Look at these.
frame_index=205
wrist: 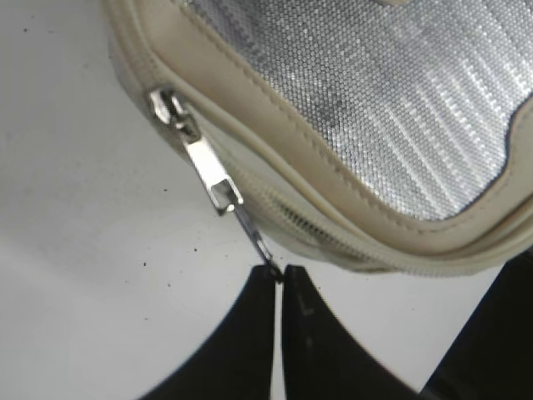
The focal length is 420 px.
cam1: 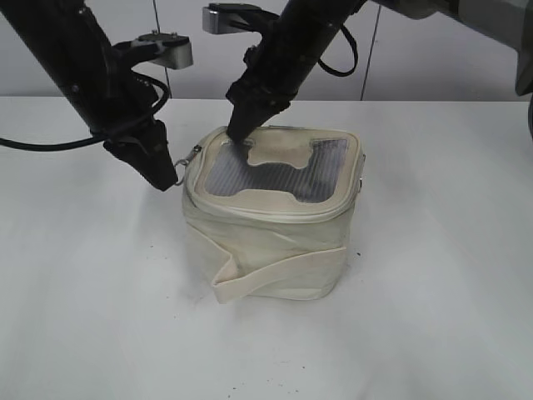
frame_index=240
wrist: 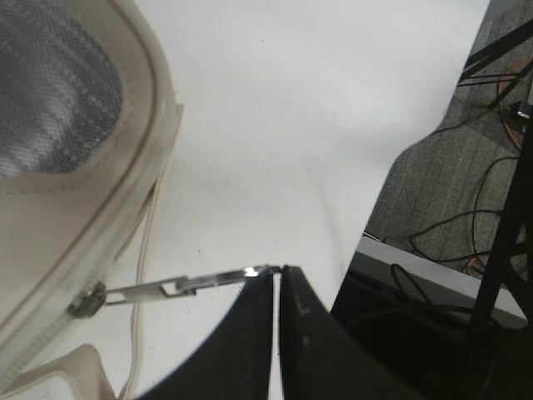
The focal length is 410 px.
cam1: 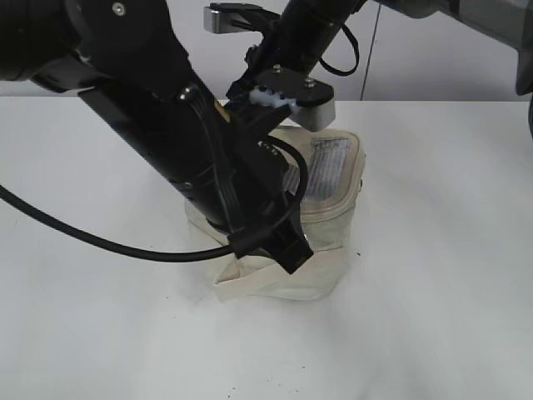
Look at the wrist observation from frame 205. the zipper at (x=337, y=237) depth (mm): 107
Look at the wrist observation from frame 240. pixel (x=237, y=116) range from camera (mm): 272
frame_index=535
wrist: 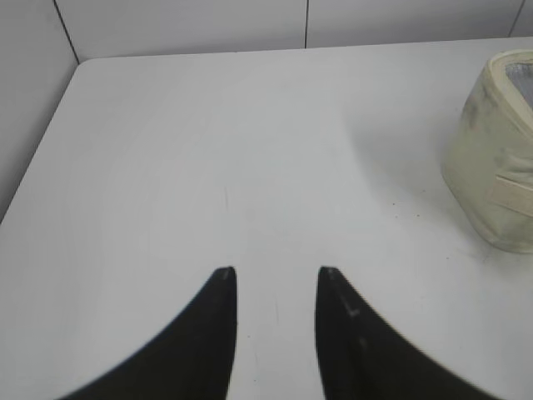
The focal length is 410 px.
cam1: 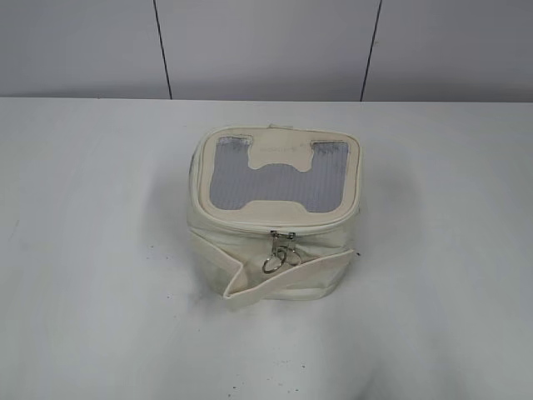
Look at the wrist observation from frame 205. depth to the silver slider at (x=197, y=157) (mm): 104
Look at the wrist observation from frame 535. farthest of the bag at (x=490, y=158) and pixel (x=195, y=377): bag at (x=490, y=158)
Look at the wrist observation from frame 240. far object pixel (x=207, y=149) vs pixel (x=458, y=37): pixel (x=458, y=37)
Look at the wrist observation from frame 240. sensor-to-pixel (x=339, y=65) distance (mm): 297
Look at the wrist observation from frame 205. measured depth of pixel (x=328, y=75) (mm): 103
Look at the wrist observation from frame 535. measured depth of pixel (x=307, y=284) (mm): 387
